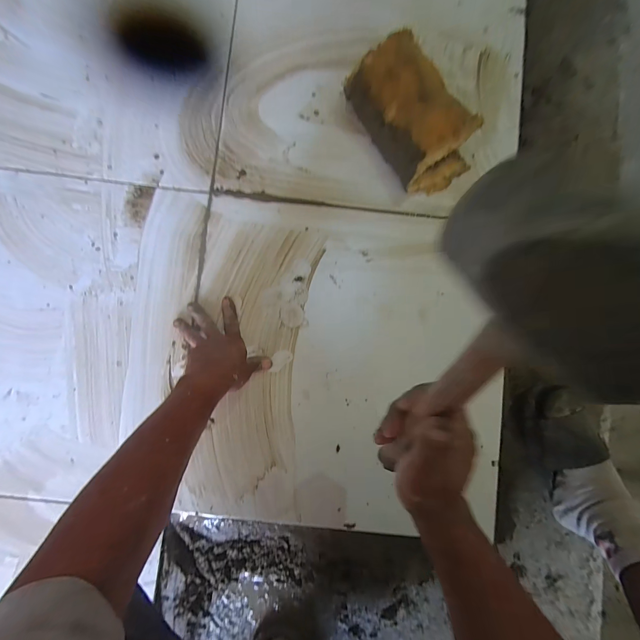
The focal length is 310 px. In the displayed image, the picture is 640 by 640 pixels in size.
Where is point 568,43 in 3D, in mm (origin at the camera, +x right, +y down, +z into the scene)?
(486, -541, 598)

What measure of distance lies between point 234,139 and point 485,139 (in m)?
0.422

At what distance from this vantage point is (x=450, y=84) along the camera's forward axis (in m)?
0.525

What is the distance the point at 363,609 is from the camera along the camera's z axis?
1.626ft

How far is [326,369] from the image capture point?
1.579 ft

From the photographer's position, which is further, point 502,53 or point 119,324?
point 502,53

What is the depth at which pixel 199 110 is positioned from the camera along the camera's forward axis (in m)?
0.509

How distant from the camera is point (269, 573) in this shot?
0.500 meters

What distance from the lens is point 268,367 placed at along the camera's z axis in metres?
0.470

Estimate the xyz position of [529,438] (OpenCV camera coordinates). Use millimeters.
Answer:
(349, 197, 508)

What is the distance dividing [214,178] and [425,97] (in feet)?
1.131

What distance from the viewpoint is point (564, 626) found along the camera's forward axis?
507 mm

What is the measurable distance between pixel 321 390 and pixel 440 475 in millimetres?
272

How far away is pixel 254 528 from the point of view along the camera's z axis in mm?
476

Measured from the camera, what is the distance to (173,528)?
47.5 centimetres

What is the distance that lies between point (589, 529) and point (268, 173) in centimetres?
73.1

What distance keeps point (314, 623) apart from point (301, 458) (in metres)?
0.286

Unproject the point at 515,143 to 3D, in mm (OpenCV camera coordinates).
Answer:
(332, -300, 519)

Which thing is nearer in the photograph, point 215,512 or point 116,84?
point 215,512

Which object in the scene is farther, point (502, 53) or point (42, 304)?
point (502, 53)

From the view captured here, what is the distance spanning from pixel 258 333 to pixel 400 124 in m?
0.382
